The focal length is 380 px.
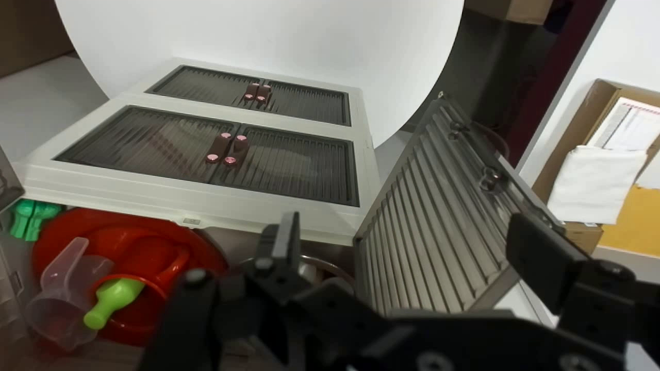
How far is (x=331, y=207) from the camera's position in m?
0.48

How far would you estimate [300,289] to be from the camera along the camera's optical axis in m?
0.10

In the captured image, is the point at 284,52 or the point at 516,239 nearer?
the point at 516,239

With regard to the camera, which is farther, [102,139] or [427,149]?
[102,139]

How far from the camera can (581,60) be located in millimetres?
958

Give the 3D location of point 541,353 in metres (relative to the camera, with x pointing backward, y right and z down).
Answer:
(-0.078, 0.043, 0.034)

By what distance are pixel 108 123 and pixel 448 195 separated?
1.757 ft

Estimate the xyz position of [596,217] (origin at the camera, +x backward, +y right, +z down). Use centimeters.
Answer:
(-110.3, 76.9, 8.9)

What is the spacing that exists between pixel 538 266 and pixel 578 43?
1118 millimetres

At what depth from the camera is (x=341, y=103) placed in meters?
0.84

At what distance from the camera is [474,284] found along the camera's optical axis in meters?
0.23

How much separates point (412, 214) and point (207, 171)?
31.4cm

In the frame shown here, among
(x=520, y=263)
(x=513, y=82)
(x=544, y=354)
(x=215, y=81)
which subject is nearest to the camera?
(x=544, y=354)

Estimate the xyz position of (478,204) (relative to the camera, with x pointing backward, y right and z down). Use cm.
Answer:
(-25.2, 9.7, 1.1)

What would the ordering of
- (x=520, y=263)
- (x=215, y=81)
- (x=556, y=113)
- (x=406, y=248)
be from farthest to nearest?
(x=556, y=113), (x=215, y=81), (x=406, y=248), (x=520, y=263)

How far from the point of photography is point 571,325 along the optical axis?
0.09 m

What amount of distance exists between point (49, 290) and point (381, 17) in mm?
765

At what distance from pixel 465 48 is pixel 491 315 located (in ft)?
5.57

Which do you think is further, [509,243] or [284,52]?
[284,52]

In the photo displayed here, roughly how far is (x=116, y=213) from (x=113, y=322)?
0.12 metres

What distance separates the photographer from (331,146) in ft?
2.15

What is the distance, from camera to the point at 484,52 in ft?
5.24

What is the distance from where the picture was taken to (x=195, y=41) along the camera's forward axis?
0.88 meters
